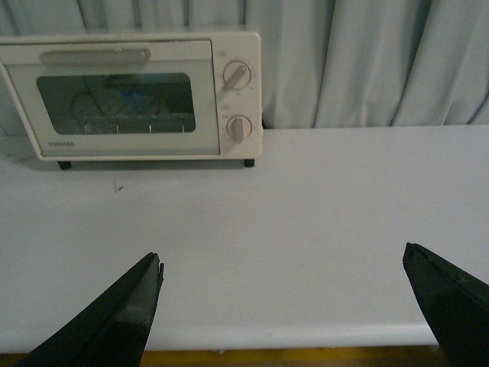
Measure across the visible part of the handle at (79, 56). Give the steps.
True size ≈ 15.4 cm
Edges: (40, 58), (150, 55)
Apparent size = √((150 - 40)² + (58 - 55)²) = 110 px
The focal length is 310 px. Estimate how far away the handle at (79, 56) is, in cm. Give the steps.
Distance = focal length × true size / apparent size = 310 × 15.4 / 110 = 43.4 cm
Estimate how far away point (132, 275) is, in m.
0.09
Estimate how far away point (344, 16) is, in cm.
49.4
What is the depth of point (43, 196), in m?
0.48
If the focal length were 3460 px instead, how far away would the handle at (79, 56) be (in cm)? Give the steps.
Distance = focal length × true size / apparent size = 3460 × 15.4 / 110 = 484.4 cm
